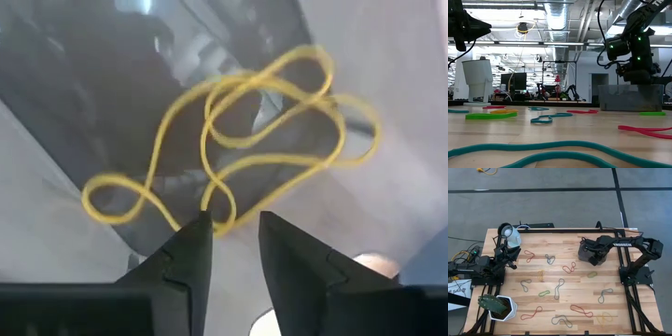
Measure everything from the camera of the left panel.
Question: Which lies at the greater depth: the point at (8, 109) or the point at (398, 163)?
Answer: point at (398, 163)

Question: Distance of the point at (360, 188) from the lens in inches? A rough figure will do. Leave out the unit.
Answer: 7

Question: The point at (76, 176) — depth in inches? A rough figure will do. Leave out the unit.
Answer: 5

Question: Tell me the distance between the camera and the point at (127, 22). I need it in inches. A rough figure will do. Leave out the unit.
Answer: 4

Question: Estimate how far from the lens the point at (65, 49) is. I need it in inches. A rough figure will do. Leave out the unit.
Answer: 4

Question: Tell me the distance between the point at (360, 188) and the point at (8, 109). I need it in inches. A rough figure will do. Leave out the unit.
Answer: 7

Question: Is the point at (322, 277) more than 2 inches from where the picture was taken? Write 1 for yes and 0 for no.
Answer: 1

